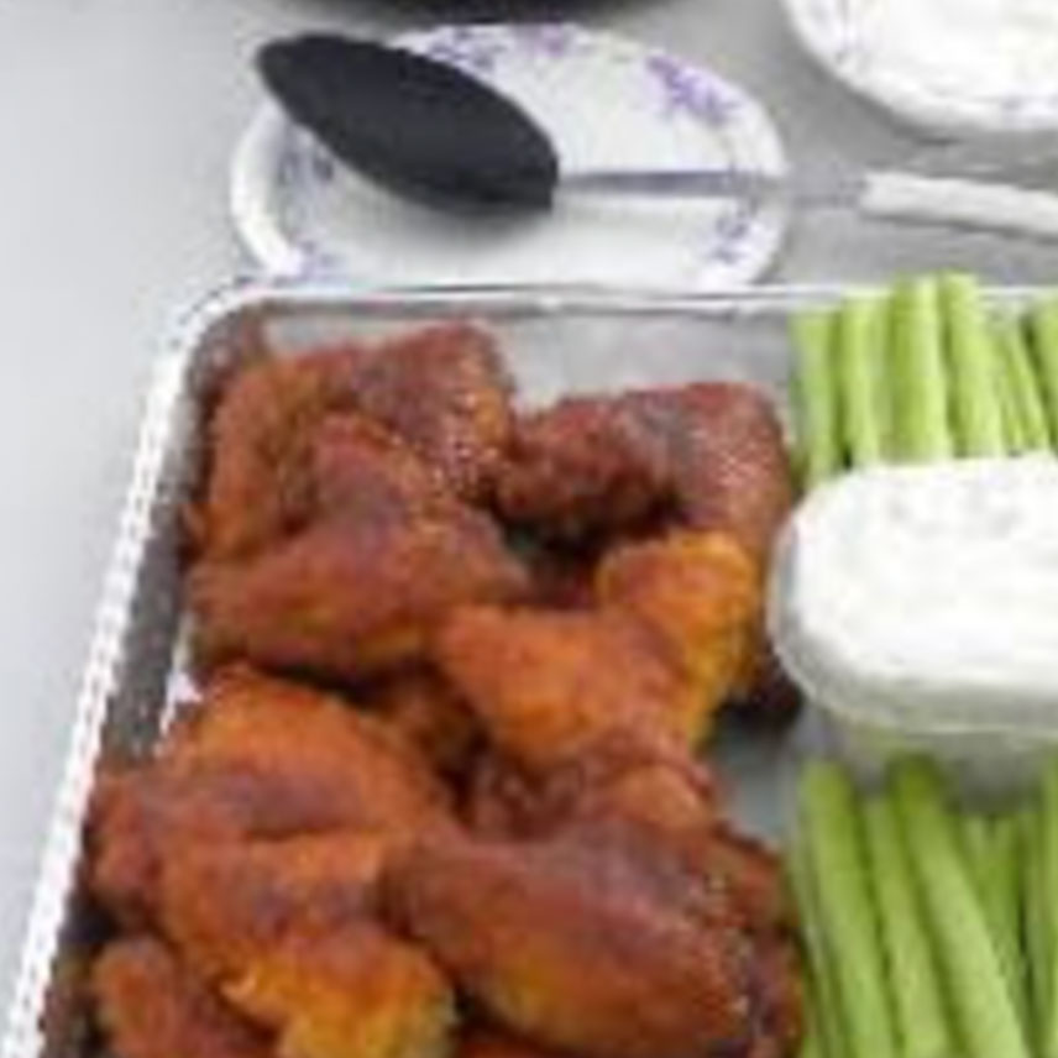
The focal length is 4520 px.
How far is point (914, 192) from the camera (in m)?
1.437
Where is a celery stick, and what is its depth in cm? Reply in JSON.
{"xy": [981, 1004], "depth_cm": 112.5}
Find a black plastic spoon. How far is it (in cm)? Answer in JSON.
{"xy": [525, 172], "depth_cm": 141.6}
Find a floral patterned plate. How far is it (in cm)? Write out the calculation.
Position in the image: (550, 246)
Edges: (235, 205), (782, 156)
Span in the image = sqrt((782 - 235)^2 + (205 - 156)^2) = 549 px
Physical span: about 17.4 cm
Depth = focal length * physical span / span in the image = 4520 * 17.4 / 549 = 143.3 cm
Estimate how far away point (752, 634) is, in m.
1.215
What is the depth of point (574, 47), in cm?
149.0
